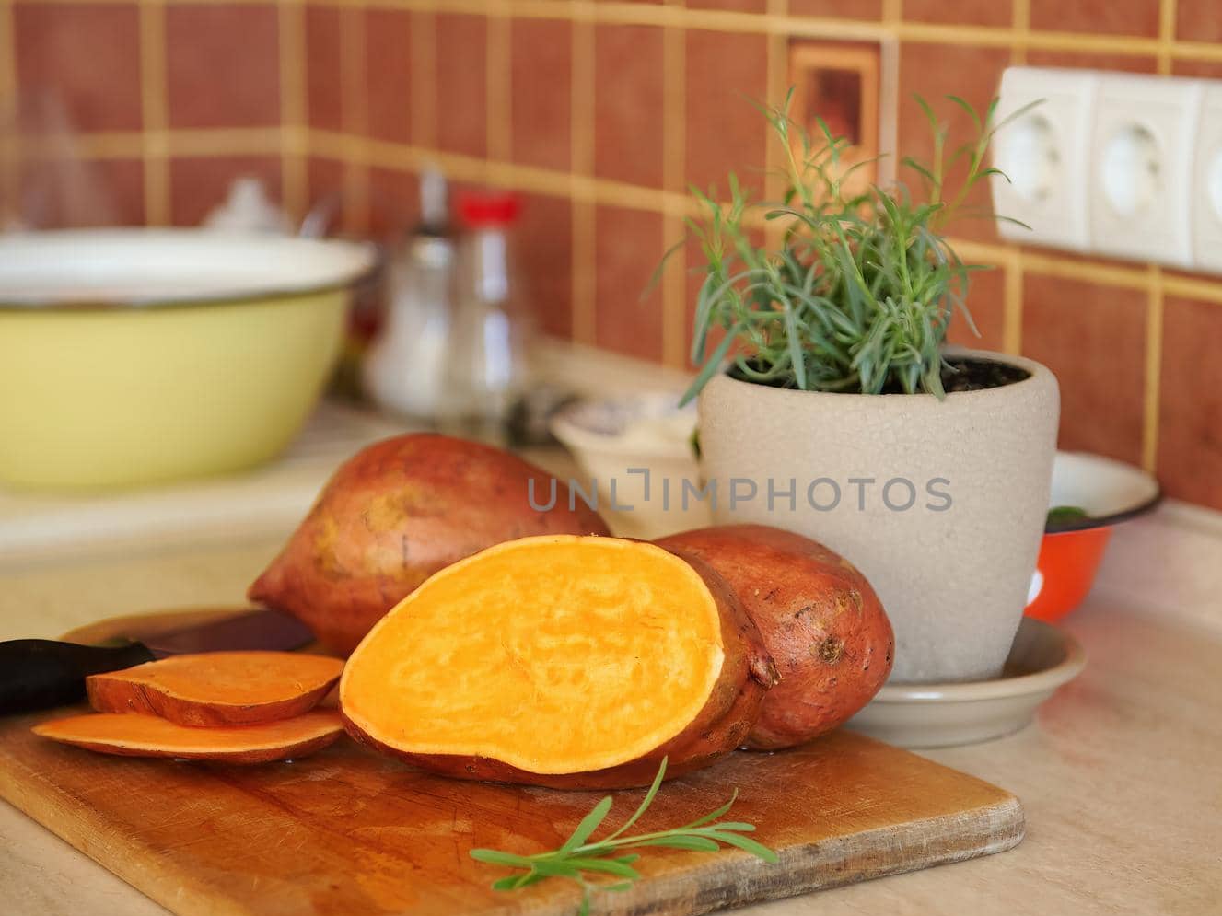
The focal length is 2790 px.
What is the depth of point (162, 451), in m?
1.298
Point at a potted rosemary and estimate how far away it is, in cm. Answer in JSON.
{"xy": [873, 398], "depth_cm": 96.3}
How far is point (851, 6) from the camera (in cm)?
128.1
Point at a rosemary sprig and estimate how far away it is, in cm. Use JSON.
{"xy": [621, 864], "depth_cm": 84.8}
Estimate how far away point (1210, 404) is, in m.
1.131
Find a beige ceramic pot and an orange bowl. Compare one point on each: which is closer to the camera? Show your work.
Beige ceramic pot: pixel (901, 498), depth ≈ 97.1 cm
Orange bowl: pixel (1087, 532), depth ≈ 108.8 cm
Compare the depths: 97.1 < 108.8
Closer: beige ceramic pot
